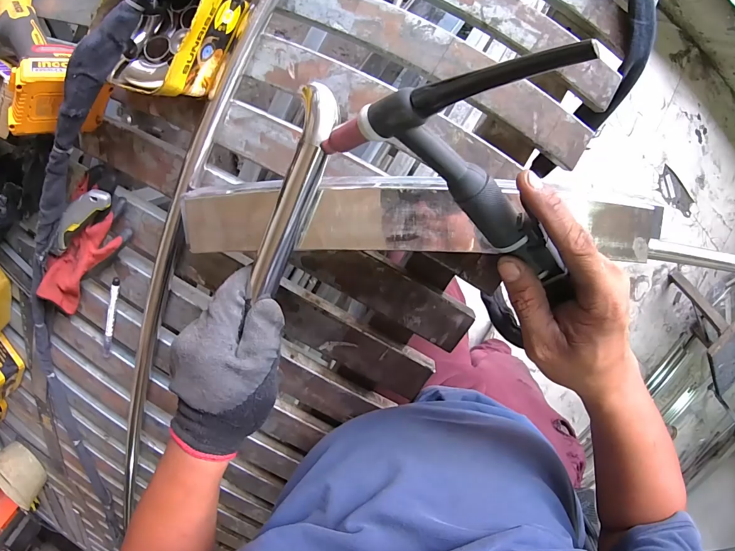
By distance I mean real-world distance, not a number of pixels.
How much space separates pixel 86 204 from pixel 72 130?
11.5 centimetres

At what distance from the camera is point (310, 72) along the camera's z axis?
32.0 centimetres

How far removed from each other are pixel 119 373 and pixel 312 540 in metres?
0.393

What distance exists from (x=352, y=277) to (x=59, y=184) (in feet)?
1.117

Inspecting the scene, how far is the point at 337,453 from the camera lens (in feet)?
1.118

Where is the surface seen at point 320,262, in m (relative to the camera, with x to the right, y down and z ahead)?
(-0.047, -0.013, 0.386)

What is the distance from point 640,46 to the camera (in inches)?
10.34

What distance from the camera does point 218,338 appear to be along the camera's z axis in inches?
10.84

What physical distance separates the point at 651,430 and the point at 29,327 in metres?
0.854

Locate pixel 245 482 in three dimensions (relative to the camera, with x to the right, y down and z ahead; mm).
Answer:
(-189, 325, 523)

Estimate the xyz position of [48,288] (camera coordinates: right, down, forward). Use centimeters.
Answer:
(-43.8, 0.9, 39.9)

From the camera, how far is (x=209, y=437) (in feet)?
0.937

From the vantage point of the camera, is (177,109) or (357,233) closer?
(357,233)

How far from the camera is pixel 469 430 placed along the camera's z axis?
0.348 metres

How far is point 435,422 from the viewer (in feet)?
1.204

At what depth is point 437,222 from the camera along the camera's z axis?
11.25 inches

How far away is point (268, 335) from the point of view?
0.937 feet

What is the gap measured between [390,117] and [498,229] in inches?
3.78

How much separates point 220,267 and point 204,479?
21.6cm
